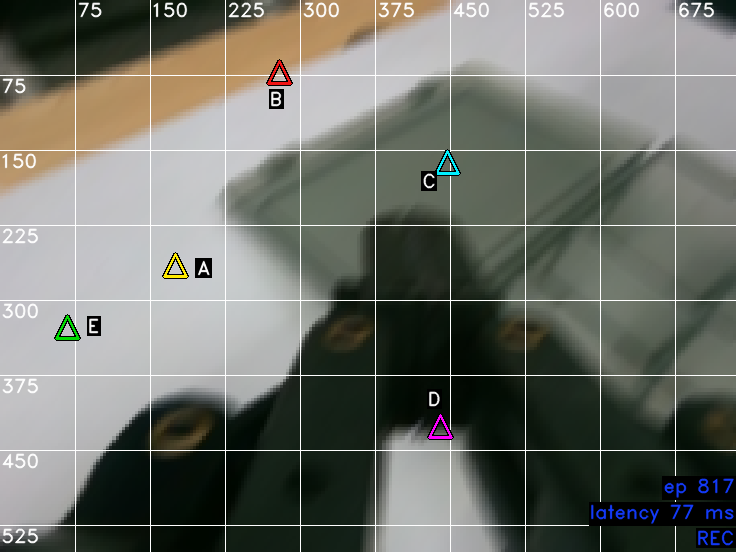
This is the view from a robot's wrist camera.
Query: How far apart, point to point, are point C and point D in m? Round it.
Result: 0.24m.
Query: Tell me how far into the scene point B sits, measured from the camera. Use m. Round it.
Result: 0.37m.
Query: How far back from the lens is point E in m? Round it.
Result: 0.22m.
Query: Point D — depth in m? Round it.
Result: 0.09m.
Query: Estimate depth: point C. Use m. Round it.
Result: 0.30m.
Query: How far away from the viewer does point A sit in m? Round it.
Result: 0.24m.
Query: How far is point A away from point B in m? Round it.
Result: 0.20m.
